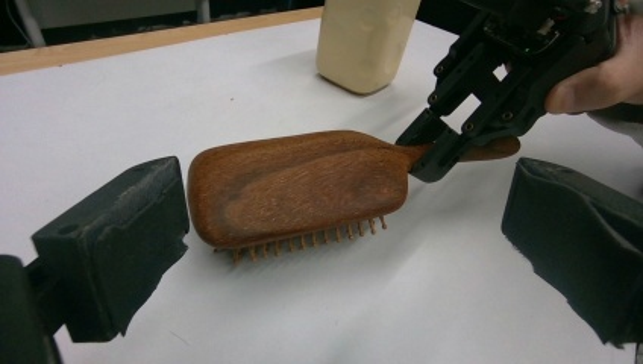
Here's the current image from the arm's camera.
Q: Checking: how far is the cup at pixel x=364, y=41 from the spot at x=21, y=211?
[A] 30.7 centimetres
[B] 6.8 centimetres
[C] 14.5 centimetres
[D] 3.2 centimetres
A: [A] 30.7 centimetres
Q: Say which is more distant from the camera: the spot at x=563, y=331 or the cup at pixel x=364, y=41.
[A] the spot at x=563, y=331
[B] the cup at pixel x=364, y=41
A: [B] the cup at pixel x=364, y=41
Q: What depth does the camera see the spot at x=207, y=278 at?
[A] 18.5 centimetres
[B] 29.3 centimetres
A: [A] 18.5 centimetres
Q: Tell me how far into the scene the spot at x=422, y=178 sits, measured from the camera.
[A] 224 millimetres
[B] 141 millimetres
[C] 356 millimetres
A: [A] 224 millimetres
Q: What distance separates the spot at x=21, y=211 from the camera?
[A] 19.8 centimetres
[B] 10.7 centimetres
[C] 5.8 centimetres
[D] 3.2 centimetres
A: [A] 19.8 centimetres
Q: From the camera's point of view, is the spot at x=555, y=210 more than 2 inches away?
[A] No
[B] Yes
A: [B] Yes
